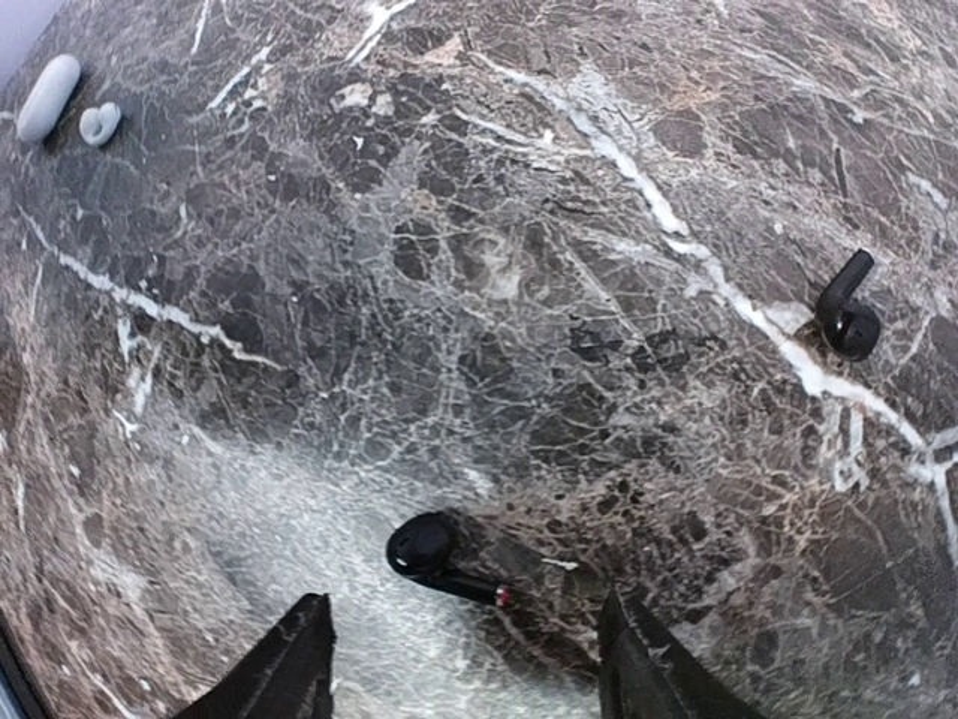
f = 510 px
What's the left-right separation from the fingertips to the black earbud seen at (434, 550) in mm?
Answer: Left 8 millimetres
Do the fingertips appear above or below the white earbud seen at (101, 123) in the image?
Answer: Below
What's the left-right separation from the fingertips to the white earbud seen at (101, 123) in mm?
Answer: Left 196 millimetres
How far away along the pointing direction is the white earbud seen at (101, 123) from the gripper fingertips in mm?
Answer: 179 millimetres
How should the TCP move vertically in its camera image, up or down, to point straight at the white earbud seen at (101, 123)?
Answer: Up
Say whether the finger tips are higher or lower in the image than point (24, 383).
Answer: Lower
